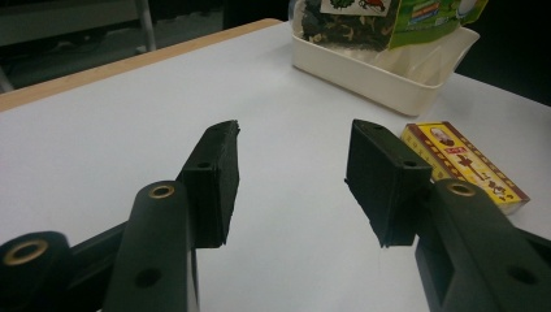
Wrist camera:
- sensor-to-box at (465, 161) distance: 28.8 centimeters
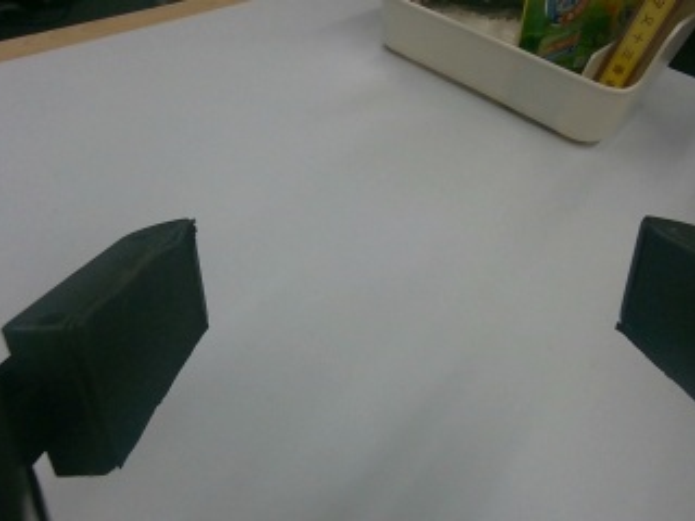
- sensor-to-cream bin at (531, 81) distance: 33.5 centimeters
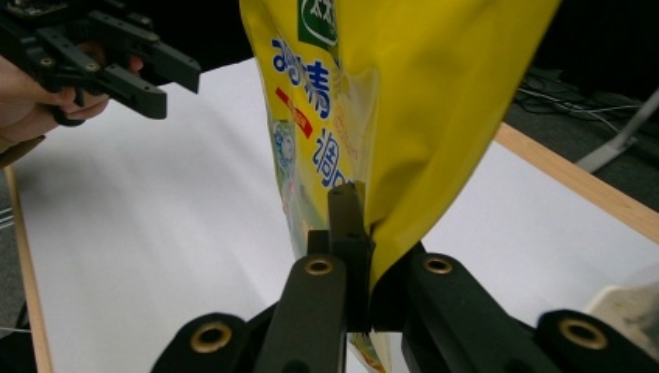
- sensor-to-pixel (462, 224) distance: 35.3 centimeters
